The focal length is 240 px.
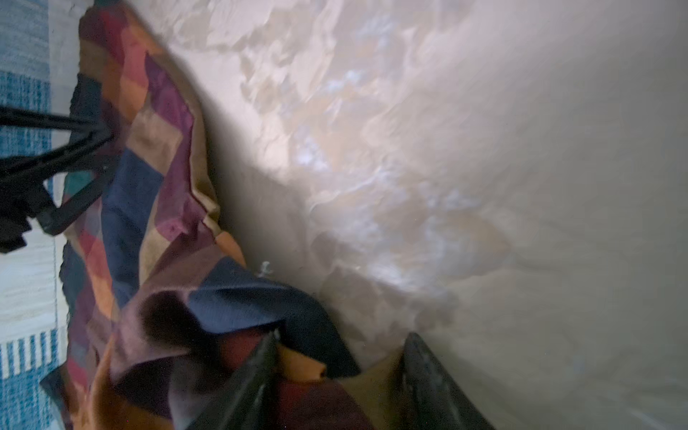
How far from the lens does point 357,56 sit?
10.4 centimetres

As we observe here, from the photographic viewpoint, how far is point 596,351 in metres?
0.069

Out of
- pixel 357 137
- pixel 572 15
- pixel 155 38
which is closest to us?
pixel 572 15

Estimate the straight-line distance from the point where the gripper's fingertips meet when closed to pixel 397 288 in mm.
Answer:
33

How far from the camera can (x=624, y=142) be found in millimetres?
65

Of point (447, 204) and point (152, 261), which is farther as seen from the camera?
point (152, 261)

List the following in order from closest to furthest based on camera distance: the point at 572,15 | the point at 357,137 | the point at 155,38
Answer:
the point at 572,15, the point at 357,137, the point at 155,38

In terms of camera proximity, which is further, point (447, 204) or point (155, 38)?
point (155, 38)

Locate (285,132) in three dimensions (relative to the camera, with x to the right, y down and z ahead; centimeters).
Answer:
(-2.9, -4.0, 12.8)

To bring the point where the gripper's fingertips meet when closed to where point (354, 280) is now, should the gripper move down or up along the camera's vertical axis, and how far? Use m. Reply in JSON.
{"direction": "up", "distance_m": 0.022}

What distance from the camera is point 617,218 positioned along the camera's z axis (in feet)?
0.216

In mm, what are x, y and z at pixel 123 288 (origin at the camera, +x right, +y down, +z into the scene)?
(-170, 57, 190)

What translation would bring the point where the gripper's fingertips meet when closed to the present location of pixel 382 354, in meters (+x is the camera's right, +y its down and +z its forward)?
(0.019, 0.007, 0.010)

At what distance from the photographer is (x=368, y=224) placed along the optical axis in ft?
0.345

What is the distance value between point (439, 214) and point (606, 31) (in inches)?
2.50

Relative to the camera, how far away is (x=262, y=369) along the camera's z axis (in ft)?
0.254

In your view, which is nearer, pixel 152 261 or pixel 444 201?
pixel 444 201

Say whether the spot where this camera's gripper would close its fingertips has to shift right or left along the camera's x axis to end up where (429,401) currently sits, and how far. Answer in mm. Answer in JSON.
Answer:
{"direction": "right", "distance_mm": 27}

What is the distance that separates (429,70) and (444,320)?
0.087 meters

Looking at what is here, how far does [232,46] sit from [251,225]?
10.4 cm

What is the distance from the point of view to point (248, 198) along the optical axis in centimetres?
14.7

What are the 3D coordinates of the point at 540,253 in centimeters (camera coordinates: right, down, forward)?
(6.2, 1.2, 7.5)

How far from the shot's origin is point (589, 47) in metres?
0.067

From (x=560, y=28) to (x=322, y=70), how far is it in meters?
0.086

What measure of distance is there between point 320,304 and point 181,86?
0.546 feet

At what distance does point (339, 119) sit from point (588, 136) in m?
0.085

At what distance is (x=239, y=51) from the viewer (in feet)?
0.475
